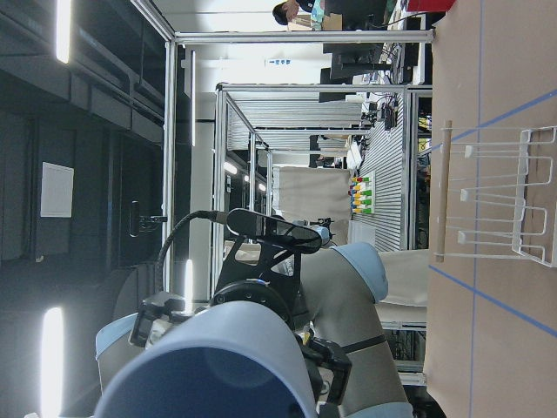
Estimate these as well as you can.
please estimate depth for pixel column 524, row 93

Pixel column 524, row 93 sits about 76.7 centimetres away.

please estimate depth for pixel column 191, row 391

Pixel column 191, row 391 sits about 18.3 centimetres away.

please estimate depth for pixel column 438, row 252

Pixel column 438, row 252 sits about 75.6 centimetres away.

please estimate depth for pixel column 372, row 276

Pixel column 372, row 276 sits about 46.1 centimetres away.

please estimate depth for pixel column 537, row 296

Pixel column 537, row 296 sits about 70.4 centimetres away.

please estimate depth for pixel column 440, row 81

Pixel column 440, row 81 sits about 129.3 centimetres away.

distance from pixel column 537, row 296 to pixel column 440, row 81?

Somewhere around 81.7 centimetres.

